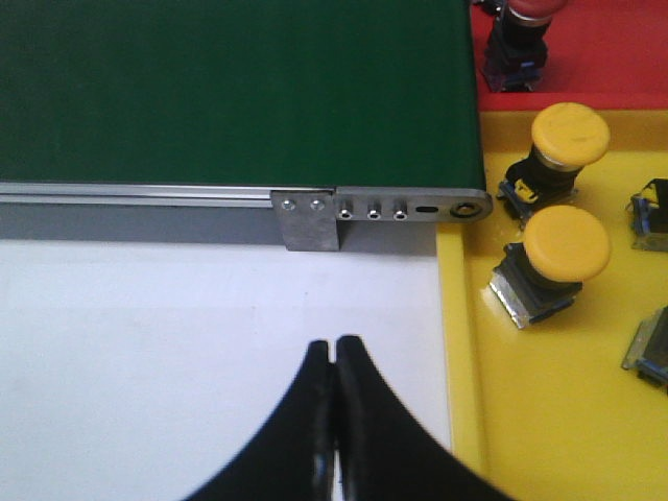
camera to the spot at pixel (161,102) distance pls
Use centimeters. Reply in plain English.
I'd say 29.6 cm.
From the viewpoint of this shot, is the spot at pixel (655,87) under 20 cm away? Reply YES or NO.
NO.
Looking at this photo, what's the depth of the spot at pixel (216,108) in centimeters? Reply in plain English.
I'd say 29.3 cm.
So how far away from us is the spot at pixel (269,358) in this picture in centimeters? Reply in plain English.
Its depth is about 29.8 cm.
How far away does the spot at pixel (18,164) sit from the point where this was shot in centimeters? Reply in plain English.
Roughly 28.1 cm.
Quick sanity check: the spot at pixel (203,39) more than 42 cm out from the camera? Reply YES or NO.
NO.
please estimate depth for the spot at pixel (333,169)
Use centimeters. Reply in plain English.
About 27.0 cm.
